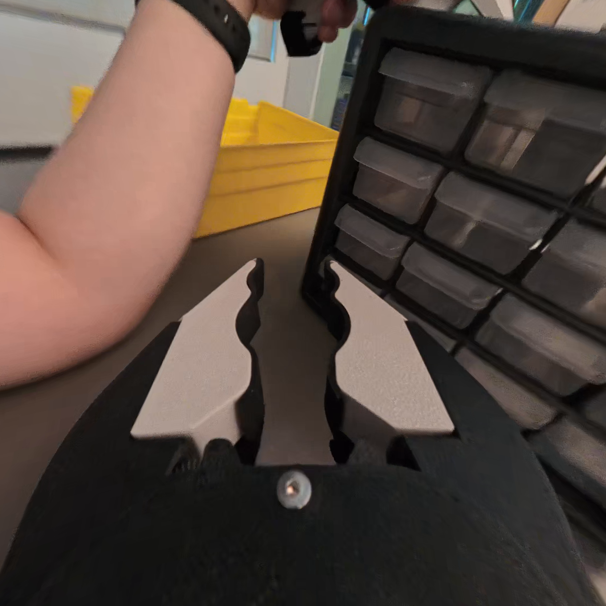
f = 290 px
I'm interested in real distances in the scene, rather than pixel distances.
point-to-point distance the spot at (568, 184)–the spot at (264, 198) ... 29.2 cm
viewer distance to the spot at (264, 198) ... 35.6 cm
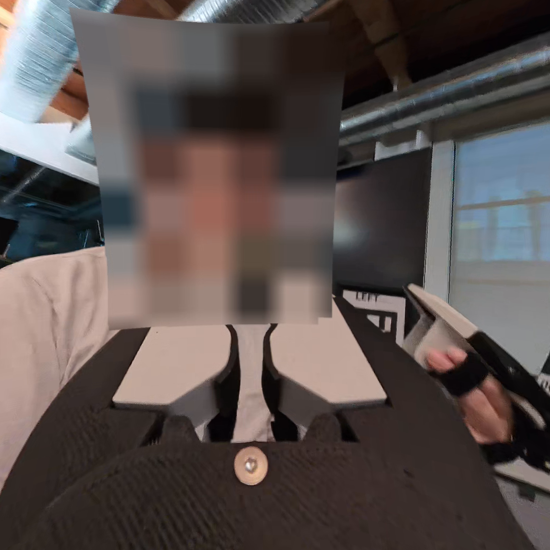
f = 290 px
point-to-point distance the spot at (60, 366)–the spot at (396, 143) ... 323.8 cm
viewer distance to the spot at (375, 43) ... 228.5 cm
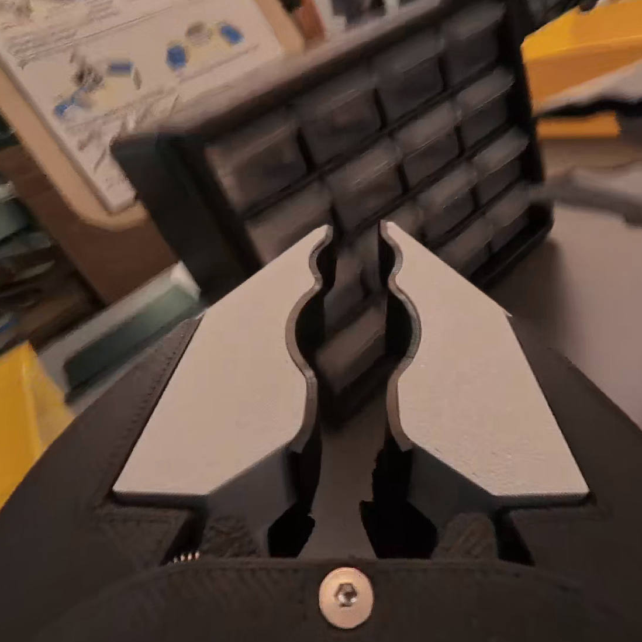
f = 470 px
point-to-point distance the spot at (166, 168)–the spot at (410, 637) ... 23.1 cm
viewer distance to the spot at (166, 168) ... 23.6 cm
